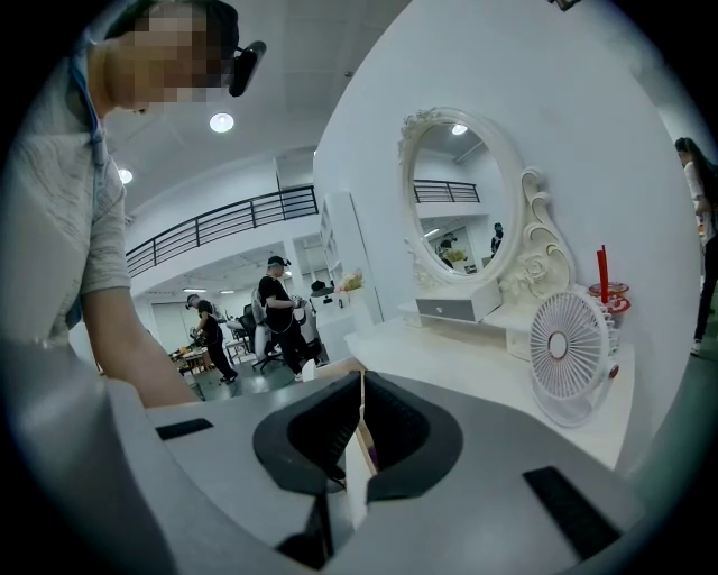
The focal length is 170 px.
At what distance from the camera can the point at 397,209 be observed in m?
0.91

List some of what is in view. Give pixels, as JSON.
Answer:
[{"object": "oval mirror", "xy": [467, 197]}]

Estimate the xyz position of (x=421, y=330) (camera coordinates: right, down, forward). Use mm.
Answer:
(258, 181, 690)

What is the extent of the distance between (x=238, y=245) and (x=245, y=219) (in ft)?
2.08

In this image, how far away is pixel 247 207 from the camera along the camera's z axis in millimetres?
3331

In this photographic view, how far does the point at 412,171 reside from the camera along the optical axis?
0.67m

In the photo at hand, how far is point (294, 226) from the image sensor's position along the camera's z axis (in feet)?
11.70

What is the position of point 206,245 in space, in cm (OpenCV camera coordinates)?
(-361.1, -101.0, 311.3)

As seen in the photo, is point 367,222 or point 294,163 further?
point 294,163

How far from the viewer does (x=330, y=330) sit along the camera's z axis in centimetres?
149.1

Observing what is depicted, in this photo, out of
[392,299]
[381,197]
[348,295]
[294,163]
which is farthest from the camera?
[294,163]

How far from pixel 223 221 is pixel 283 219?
1479mm

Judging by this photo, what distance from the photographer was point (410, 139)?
1.806ft

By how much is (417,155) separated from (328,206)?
3.503 feet

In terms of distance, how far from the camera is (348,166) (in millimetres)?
1403

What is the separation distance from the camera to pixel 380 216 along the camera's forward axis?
1.12 m

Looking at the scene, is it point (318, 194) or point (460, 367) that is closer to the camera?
point (460, 367)

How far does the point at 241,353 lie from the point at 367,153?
438.0 centimetres
